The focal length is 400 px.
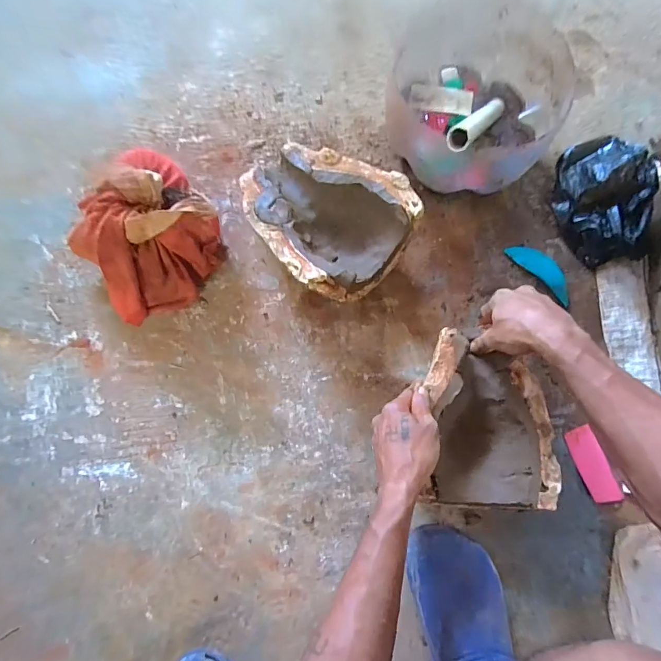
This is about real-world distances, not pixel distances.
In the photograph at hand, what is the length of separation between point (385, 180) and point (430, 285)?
0.16 meters

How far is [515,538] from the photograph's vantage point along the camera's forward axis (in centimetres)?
50.2

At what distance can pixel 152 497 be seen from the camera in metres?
0.53

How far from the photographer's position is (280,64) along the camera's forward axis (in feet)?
2.27

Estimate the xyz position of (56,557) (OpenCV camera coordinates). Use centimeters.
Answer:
(-35.0, 29.7, 51.9)

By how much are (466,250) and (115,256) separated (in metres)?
0.48

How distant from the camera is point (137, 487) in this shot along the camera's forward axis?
53.5 cm

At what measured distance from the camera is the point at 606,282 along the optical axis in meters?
0.58

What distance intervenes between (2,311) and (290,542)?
50.7cm

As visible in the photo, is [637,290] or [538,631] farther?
[637,290]

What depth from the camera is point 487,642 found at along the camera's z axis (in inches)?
15.78

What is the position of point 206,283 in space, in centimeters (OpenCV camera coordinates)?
(-17.6, -6.3, 60.5)

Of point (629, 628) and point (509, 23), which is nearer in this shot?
point (629, 628)

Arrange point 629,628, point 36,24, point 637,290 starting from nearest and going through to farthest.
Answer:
point 629,628, point 637,290, point 36,24

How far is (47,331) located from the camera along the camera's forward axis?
1.952 ft

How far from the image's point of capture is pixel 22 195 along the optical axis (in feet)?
2.12

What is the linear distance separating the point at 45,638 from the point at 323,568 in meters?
0.35

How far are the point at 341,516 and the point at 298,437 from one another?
0.393 ft

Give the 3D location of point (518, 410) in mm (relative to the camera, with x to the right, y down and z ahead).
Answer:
(236, 102, 472)

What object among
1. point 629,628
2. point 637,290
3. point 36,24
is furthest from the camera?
point 36,24

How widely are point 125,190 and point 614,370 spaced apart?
21.72 inches

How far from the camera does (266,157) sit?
647 millimetres

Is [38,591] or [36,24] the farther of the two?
[36,24]
